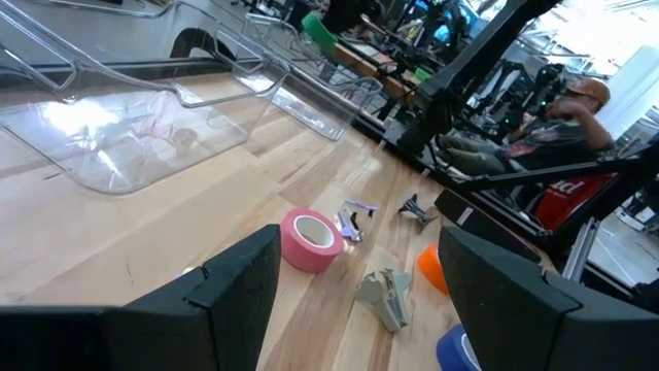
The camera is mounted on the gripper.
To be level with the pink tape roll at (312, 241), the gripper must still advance 19.2 centimeters.
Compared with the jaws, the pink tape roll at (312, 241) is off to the left.
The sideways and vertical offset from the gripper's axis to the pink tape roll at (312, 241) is 3.0 centimeters to the left and 10.4 centimeters down.
